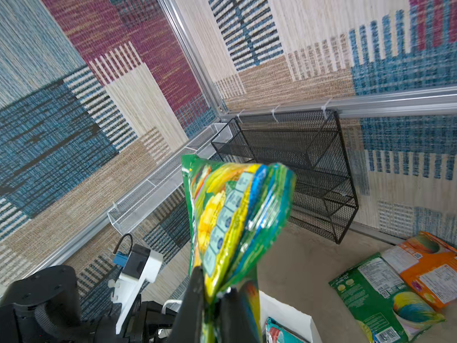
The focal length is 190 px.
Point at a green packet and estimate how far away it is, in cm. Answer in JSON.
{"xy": [392, 315], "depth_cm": 38.8}
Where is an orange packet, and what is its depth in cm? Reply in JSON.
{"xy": [436, 270], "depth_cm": 40.1}
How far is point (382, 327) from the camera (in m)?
0.386
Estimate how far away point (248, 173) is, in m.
0.088
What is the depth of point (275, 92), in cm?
51.7
